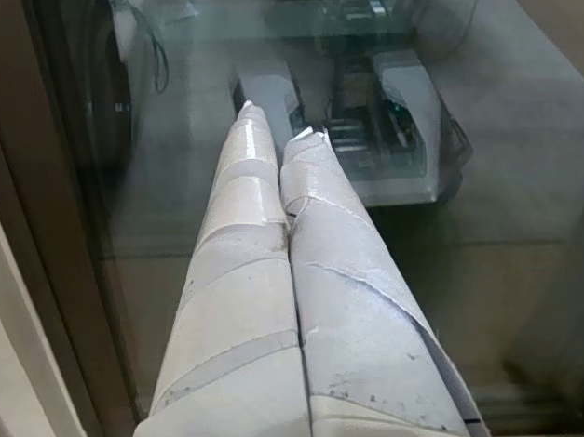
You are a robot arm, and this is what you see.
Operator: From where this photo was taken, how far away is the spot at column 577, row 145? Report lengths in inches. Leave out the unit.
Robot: 29
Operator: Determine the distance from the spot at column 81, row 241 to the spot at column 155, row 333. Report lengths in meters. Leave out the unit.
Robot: 0.24
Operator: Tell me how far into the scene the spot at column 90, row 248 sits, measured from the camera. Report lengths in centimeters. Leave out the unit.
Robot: 72
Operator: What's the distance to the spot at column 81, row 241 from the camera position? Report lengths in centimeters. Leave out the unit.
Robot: 70
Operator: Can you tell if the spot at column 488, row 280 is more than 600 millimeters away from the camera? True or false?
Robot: true
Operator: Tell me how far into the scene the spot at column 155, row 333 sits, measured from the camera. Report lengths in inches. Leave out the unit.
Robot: 35
